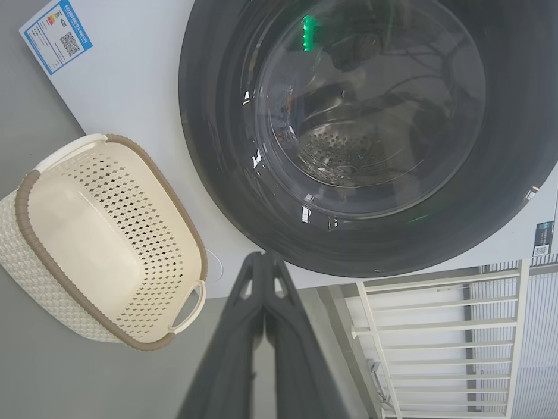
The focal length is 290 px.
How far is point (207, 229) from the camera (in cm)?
53.5
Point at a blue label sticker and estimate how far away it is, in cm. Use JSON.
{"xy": [56, 34], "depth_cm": 39.9}
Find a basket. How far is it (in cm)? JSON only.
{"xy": [93, 240], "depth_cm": 48.0}
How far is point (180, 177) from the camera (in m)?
0.484
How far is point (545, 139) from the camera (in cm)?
31.1
